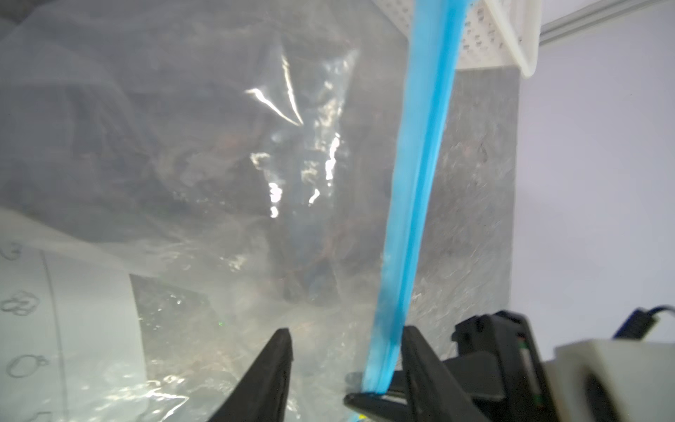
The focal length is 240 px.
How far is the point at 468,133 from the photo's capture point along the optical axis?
1.336ft

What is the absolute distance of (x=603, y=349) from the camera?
0.075m

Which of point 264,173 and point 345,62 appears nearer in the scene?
point 264,173

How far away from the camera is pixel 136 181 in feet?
0.424

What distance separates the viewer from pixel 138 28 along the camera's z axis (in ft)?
0.418

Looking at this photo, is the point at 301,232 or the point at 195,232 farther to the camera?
the point at 301,232

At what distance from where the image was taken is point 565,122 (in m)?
0.577

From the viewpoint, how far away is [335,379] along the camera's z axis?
22.8 centimetres

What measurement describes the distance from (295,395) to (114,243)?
0.171 m

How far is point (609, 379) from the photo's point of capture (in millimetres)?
73

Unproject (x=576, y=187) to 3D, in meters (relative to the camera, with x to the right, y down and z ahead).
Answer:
(0.556, -0.043, 0.562)

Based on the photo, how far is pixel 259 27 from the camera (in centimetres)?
16.9

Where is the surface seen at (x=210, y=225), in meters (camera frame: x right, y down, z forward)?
(-0.085, 0.011, 0.153)

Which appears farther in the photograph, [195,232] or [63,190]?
[195,232]

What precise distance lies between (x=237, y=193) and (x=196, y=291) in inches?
2.49

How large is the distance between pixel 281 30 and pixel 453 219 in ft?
1.098

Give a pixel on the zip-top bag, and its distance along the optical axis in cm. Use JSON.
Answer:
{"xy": [219, 164], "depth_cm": 15.6}

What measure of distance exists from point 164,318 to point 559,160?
0.797 meters
